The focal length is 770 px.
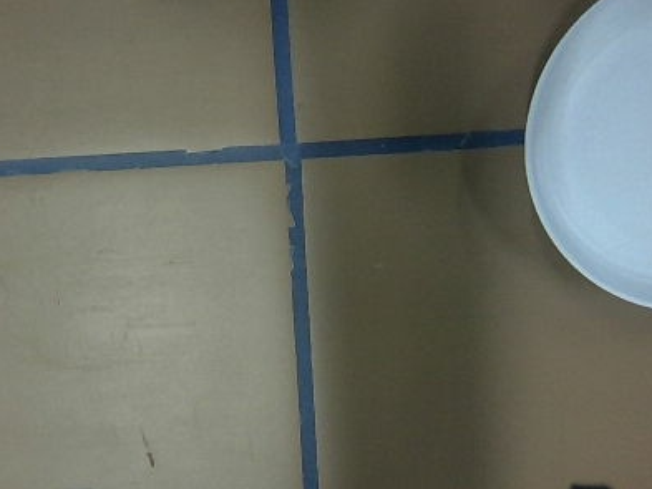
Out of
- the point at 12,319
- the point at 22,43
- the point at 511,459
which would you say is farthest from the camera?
the point at 511,459

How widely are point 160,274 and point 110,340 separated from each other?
5.4cm

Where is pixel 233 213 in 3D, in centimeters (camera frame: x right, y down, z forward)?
(-5.7, -1.9, 47.0)

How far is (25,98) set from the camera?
452mm

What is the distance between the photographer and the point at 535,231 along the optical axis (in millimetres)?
482

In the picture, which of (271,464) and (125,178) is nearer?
(125,178)

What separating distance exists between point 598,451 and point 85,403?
0.330 meters

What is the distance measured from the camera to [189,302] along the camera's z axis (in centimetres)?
48.0

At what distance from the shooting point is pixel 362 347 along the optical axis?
1.608 feet

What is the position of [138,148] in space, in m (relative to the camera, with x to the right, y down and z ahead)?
(-0.114, -0.059, 0.461)

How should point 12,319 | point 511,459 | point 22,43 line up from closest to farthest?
point 22,43 < point 12,319 < point 511,459

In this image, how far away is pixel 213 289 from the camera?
479mm

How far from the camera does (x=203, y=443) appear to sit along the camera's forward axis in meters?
0.497

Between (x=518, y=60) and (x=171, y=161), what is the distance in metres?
0.215

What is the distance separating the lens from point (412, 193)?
473 millimetres

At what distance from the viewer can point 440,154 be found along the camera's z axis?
47.0 centimetres

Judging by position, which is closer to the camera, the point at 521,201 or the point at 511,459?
the point at 521,201

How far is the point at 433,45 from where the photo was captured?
458 millimetres

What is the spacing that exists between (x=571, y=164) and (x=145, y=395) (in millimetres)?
299

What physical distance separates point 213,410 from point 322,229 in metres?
0.137

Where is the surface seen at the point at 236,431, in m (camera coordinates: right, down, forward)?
(-0.058, 0.121, 0.497)

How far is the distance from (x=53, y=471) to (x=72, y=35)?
28.0 cm
